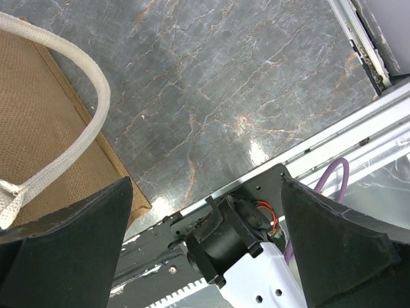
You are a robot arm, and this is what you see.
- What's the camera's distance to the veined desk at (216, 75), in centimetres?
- Close to 37.7 cm.
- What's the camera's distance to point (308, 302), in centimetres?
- Close to 10.9 cm.
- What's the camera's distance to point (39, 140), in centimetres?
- Close to 24.3 cm.
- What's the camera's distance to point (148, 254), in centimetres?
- Close to 41.6 cm.
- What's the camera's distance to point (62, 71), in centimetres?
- Close to 39.6 cm.
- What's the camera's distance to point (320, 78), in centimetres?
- Close to 36.4 cm.
